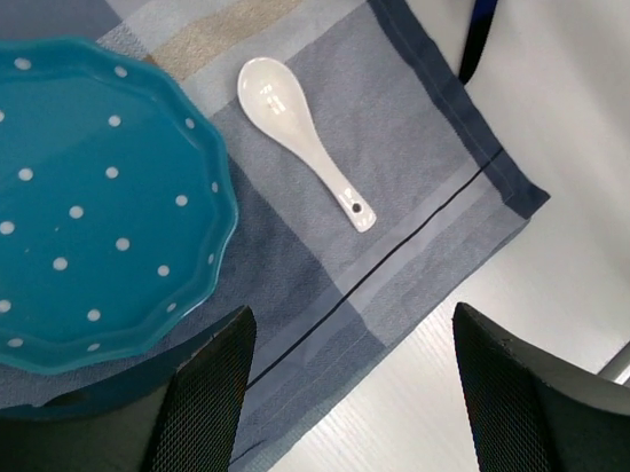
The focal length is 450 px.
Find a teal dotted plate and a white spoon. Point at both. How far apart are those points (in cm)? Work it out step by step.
Teal dotted plate: at (113, 204), depth ≈ 27.7 cm
White spoon: at (274, 102), depth ≈ 30.3 cm
Difference in the image plane ≈ 12.0 cm
Depth difference = 30.3 - 27.7 = 2.6 cm
Total distance = sqrt(difference in the image plane^2 + depth difference^2) = sqrt(12.0^2 + 2.6^2) = 12.3 cm
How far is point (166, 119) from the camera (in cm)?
28.6
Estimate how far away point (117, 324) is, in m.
0.28
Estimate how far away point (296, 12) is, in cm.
31.8
